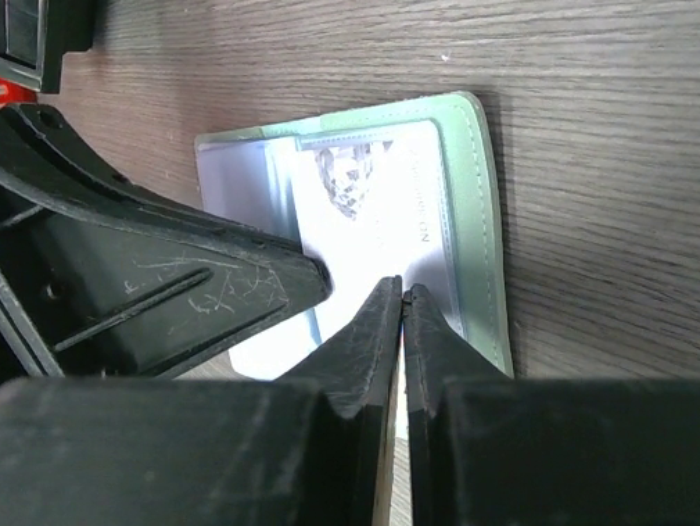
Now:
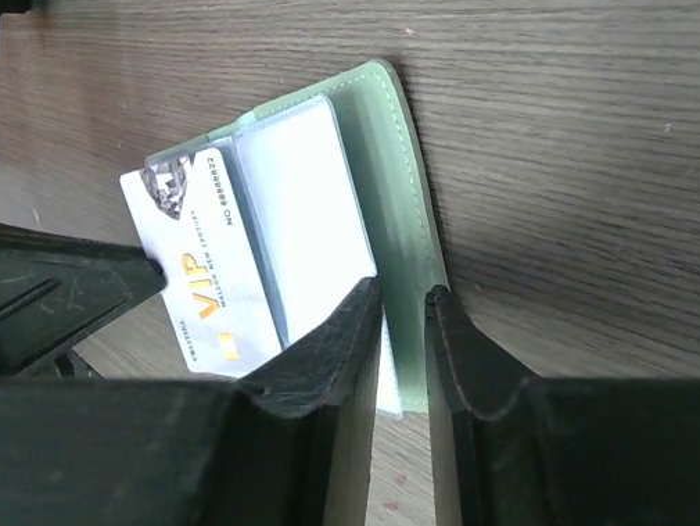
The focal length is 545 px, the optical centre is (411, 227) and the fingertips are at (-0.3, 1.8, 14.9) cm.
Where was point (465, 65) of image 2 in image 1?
[502, 92]
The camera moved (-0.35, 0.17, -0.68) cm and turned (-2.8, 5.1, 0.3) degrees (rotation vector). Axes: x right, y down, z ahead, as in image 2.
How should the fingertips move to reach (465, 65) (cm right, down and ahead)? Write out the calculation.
Match in image 1: (502, 92)
Lens distortion: small
Without the rotation = (502, 92) rotated by (2.8, -5.1, -0.3) degrees = (453, 65)
Disparity in x = 453 - 465 = -12 px
Pixels from centre = 453 - 411 = 42 px
Depth = (focal length · move right - pixels from centre · move ahead) / disparity = (545 · (-0.35) - 42 · (-0.68)) / (-12) = (-190.75 - (-28.56)) / (-12) = -162.19 / (-12) = 13.5 cm
Right of the camera = (x - centre x) · depth / focal length = (465 - 411) · 13.5 / 545 = 1.3 cm
Down from the camera = (y - centre y) · depth / focal length = (65 - 227) · 13.5 / 545 = -4.0 cm
From the fingertips = (right, down, depth) - fingertips = (1.3, -4.0, 13.5) - (-0.3, 1.8, 14.9) = (1.6, -5.8, -1.4) cm
Between the fingers? no
